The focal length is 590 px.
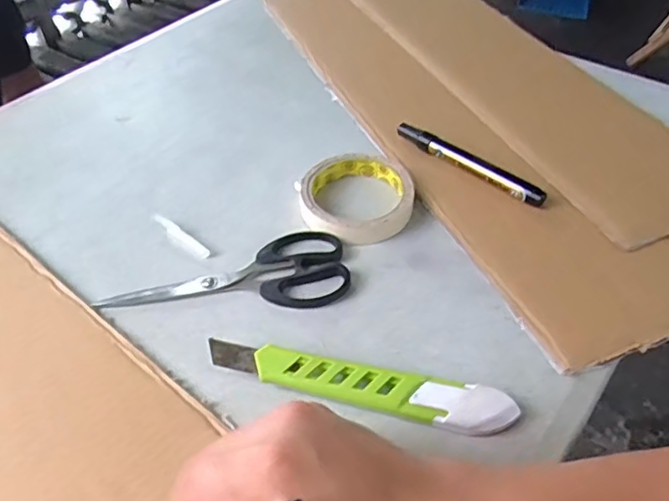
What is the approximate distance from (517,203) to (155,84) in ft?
1.288

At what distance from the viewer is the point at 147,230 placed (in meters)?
0.468

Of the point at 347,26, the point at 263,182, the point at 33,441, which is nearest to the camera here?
the point at 33,441

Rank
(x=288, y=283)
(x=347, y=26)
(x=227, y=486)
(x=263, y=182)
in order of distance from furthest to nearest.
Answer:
(x=347, y=26), (x=263, y=182), (x=288, y=283), (x=227, y=486)

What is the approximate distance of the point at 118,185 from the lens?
20.10 inches

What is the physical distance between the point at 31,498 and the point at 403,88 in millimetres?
508

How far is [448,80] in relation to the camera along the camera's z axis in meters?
0.608

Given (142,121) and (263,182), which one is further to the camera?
(142,121)

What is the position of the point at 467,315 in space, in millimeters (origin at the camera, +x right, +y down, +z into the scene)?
(92, 45, 407)

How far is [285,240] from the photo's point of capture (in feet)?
1.492

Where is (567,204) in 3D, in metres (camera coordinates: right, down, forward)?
(0.188, -0.038, 0.475)

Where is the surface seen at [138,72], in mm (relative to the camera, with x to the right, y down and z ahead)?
(-211, -192, 634)

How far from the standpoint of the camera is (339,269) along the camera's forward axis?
1.402 feet

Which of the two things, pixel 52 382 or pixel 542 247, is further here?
pixel 542 247

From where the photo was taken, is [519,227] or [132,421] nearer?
[132,421]

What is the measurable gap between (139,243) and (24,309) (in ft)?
0.306

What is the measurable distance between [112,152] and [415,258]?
0.300 m

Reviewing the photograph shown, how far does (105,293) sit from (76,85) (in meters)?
0.299

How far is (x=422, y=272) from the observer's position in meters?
0.435

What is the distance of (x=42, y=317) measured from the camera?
404 mm

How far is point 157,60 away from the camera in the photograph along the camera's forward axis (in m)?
0.645

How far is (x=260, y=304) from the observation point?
415mm

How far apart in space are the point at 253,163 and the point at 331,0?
363mm
